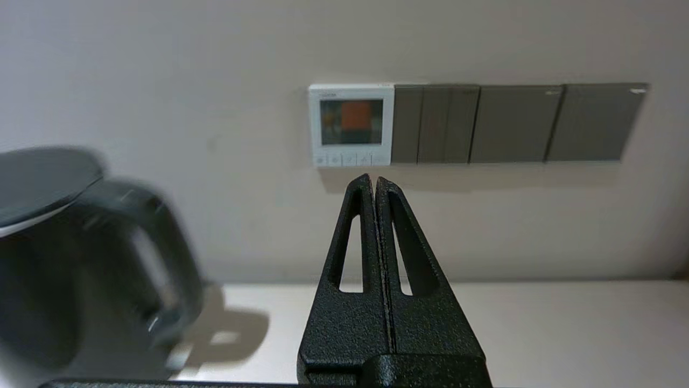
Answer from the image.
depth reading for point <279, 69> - 36.5 cm
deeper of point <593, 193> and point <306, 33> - point <593, 193>
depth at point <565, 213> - 44.6 cm
